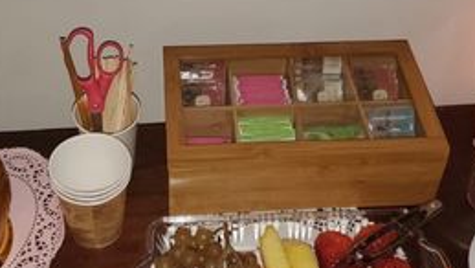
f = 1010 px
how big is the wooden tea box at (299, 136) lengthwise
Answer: About 279 mm
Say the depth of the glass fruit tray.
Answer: About 1030 mm
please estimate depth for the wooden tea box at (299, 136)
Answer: About 1005 mm
